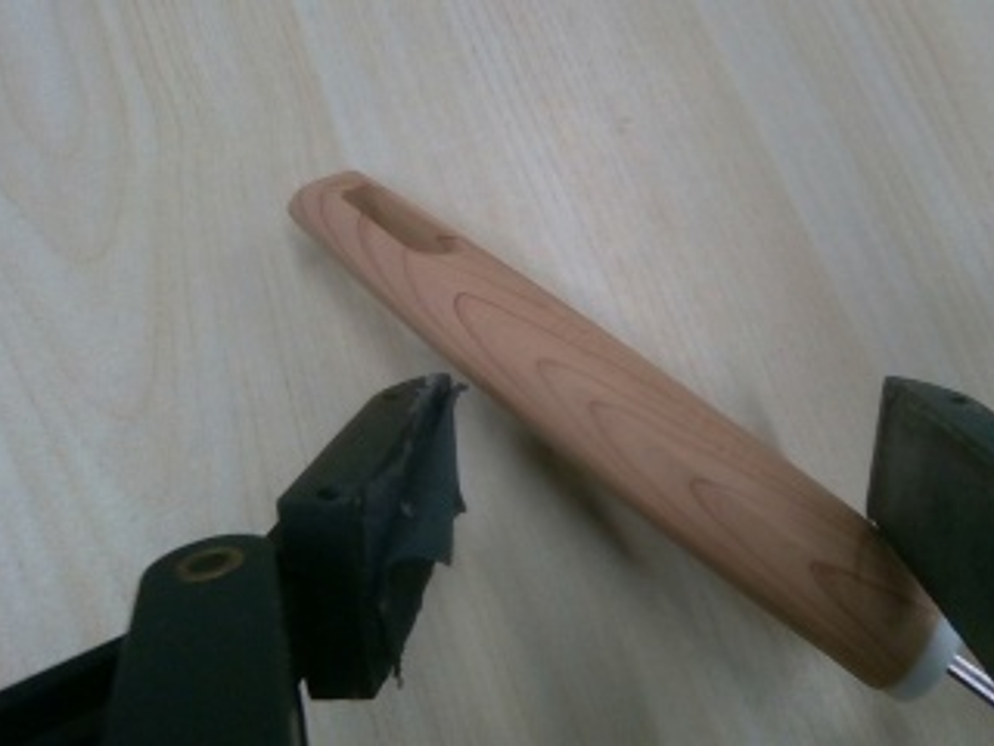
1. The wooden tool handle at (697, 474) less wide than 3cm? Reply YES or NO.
YES
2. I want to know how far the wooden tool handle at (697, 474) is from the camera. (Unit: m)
0.093m
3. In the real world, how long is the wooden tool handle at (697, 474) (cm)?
11.3cm
